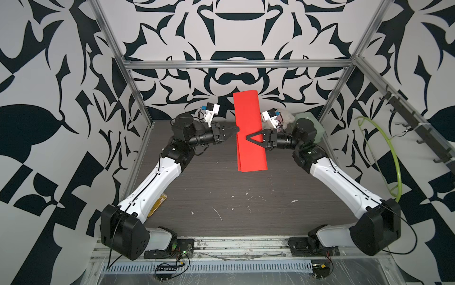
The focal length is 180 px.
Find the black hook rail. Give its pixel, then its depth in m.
(447, 154), 0.506 m
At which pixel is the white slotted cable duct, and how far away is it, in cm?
(281, 266), 71.8 cm
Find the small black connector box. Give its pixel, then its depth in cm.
(319, 270), 72.7 cm
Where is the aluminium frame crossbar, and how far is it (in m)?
(346, 63), 0.948 m
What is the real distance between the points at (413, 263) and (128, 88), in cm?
156.0
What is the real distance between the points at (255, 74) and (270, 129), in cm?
51.5
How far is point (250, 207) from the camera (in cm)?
86.8
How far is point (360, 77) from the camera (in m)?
0.876
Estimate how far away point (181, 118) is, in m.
0.553
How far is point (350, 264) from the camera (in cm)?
71.9
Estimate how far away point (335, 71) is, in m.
1.000
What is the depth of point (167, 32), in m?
0.825
